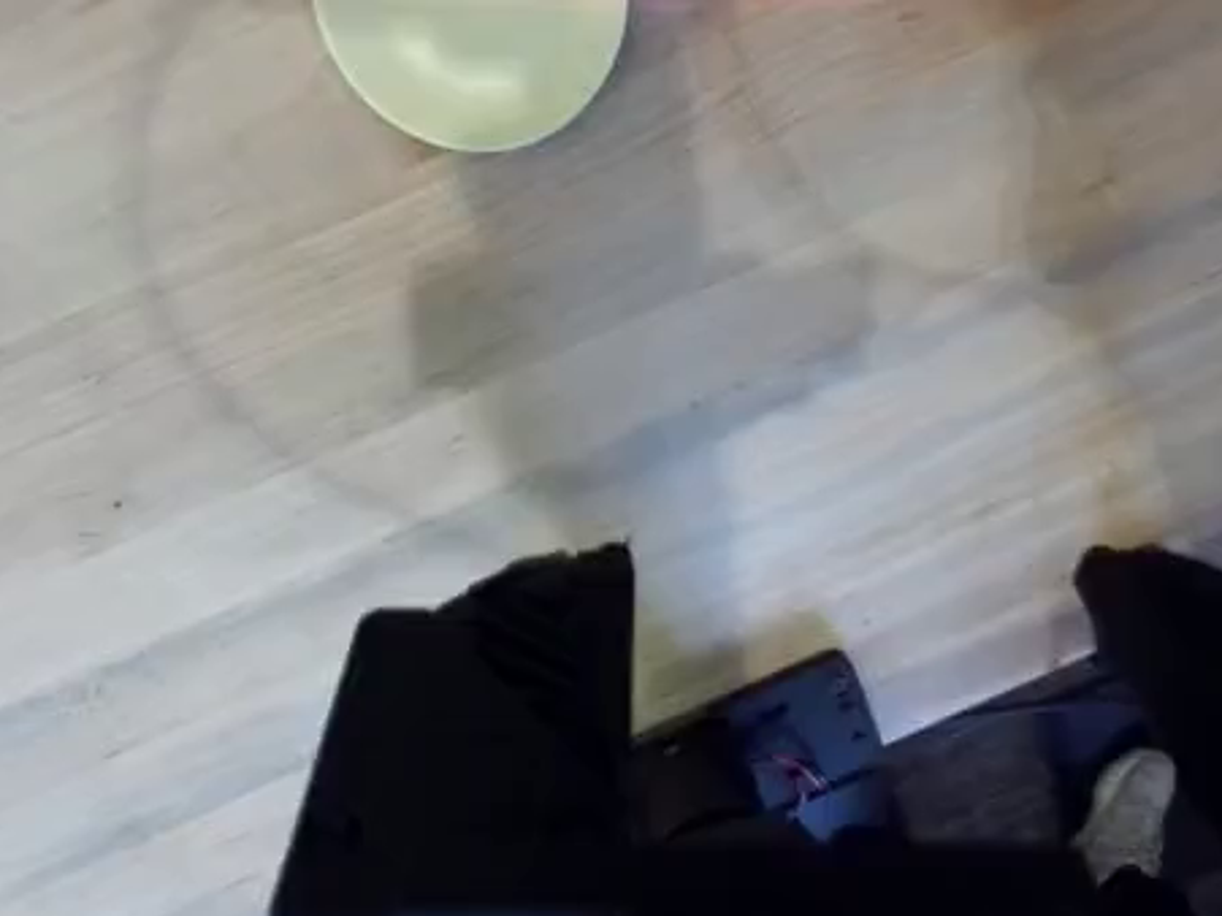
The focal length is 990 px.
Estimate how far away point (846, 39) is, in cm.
39.6
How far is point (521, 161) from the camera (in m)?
0.394
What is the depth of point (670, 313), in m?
0.426
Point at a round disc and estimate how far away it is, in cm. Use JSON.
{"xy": [472, 60], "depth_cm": 37.5}
